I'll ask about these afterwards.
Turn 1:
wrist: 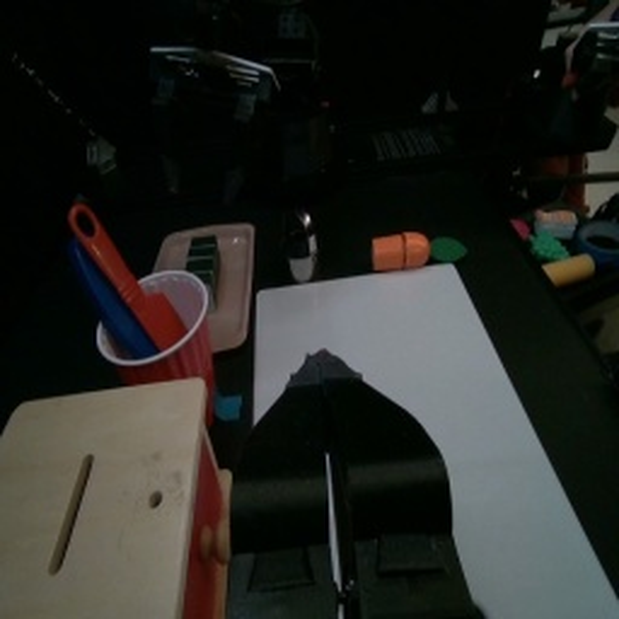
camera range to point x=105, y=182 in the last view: 0.79 m
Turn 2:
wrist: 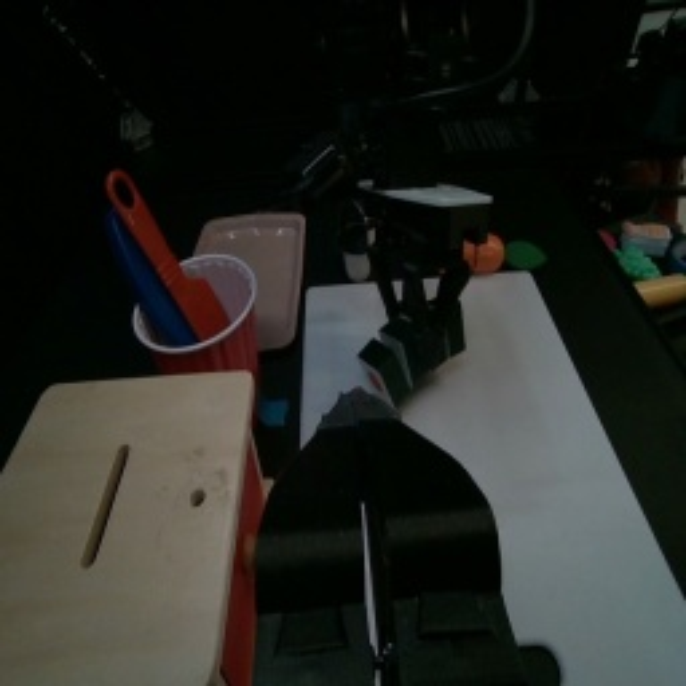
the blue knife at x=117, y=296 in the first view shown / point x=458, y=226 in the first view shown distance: 0.46 m
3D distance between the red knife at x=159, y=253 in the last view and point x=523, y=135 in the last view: 0.65 m
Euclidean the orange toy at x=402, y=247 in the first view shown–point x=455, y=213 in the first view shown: 0.15 m
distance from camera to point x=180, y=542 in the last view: 0.21 m
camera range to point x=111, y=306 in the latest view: 0.53 m
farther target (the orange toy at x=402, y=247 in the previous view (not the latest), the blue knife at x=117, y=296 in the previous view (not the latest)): the orange toy
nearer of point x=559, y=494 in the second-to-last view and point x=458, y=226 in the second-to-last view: point x=559, y=494 in the second-to-last view
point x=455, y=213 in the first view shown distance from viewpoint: 0.58 m
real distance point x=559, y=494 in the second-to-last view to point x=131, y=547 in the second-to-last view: 0.33 m
